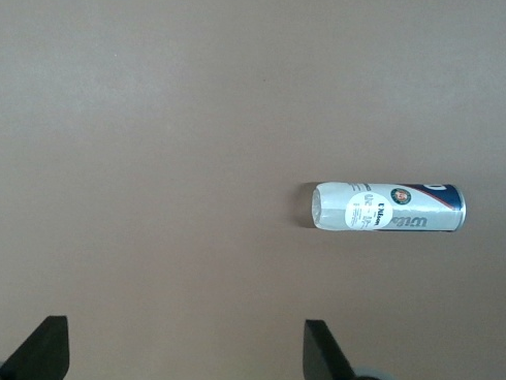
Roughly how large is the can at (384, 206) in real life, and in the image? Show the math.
Physical span ≈ 22.2 cm
Edge pixels: (312, 205), (465, 208)
Apparent span = √((465 - 312)² + (208 - 205)²) = 153 px
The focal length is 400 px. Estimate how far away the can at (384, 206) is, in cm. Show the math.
Depth = focal length · physical span / apparent span = 400 · 22.2 / 153 = 58.0 cm
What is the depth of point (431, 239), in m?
0.669
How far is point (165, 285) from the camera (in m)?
0.692
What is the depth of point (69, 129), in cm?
64.9
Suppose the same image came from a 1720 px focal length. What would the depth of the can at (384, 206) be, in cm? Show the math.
Depth = focal length · physical span / apparent span = 1720 · 22.2 / 153 = 249.6 cm
